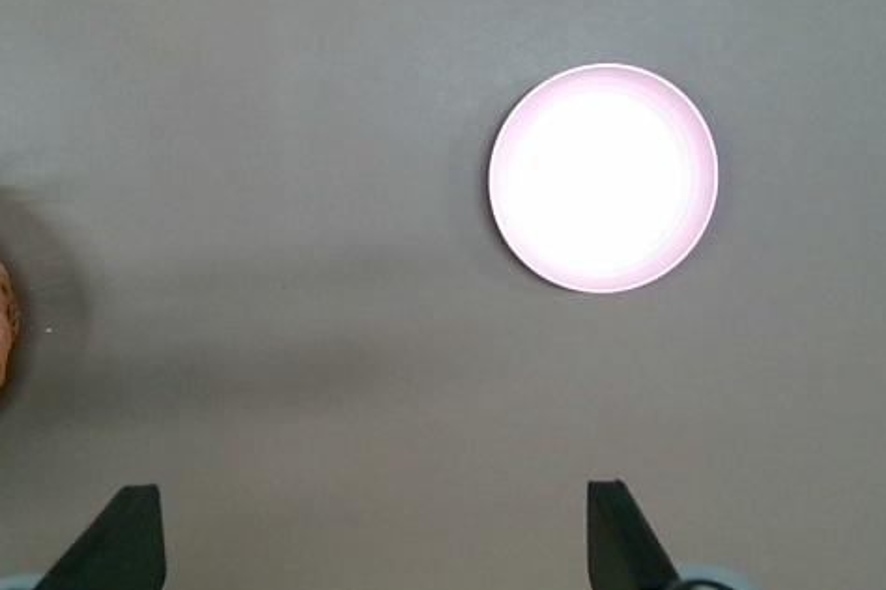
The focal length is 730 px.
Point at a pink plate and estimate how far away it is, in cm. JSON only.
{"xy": [602, 178], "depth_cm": 63.6}
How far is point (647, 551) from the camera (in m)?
0.118
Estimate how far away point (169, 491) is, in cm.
68.5
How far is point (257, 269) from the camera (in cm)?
65.9
